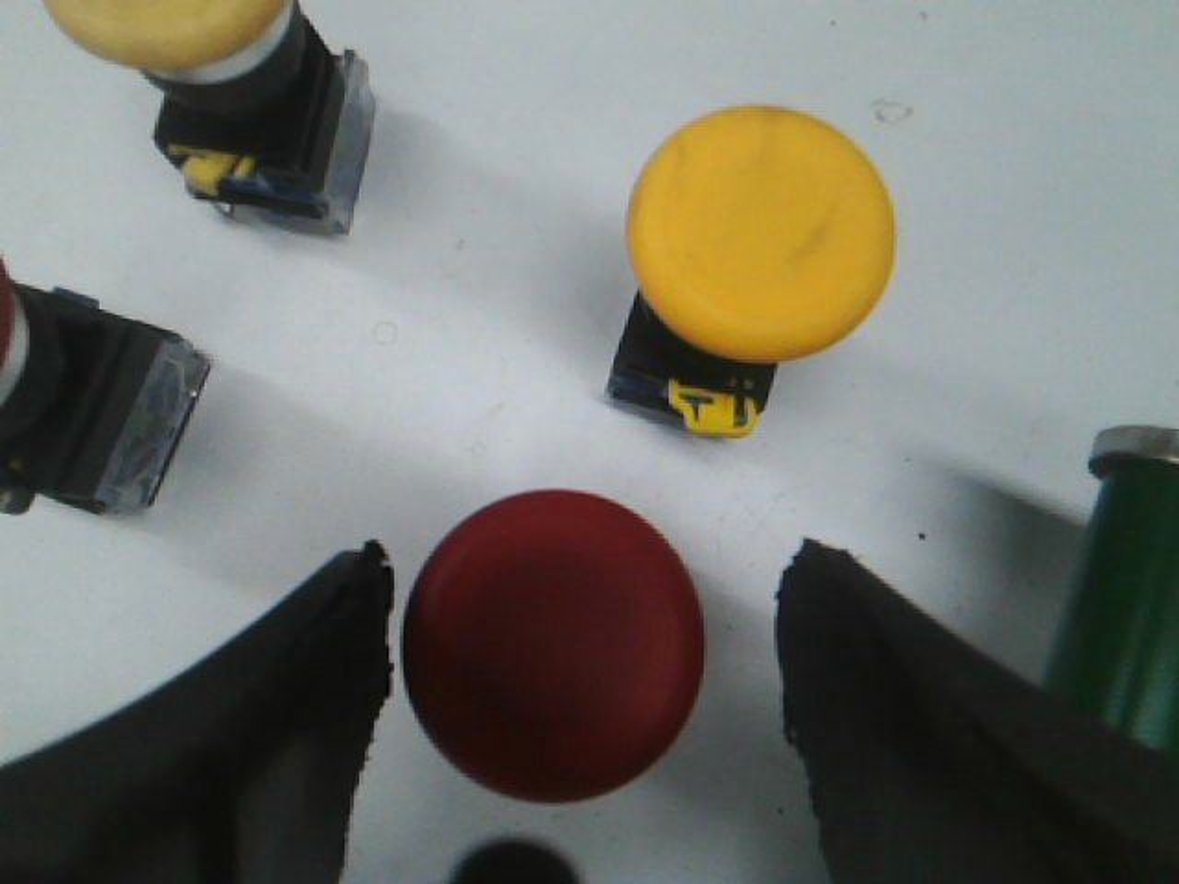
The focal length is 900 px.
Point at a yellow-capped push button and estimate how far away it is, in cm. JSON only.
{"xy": [759, 225], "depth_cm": 12.7}
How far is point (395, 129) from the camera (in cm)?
20.8
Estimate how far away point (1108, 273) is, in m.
0.21
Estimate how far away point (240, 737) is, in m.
0.08
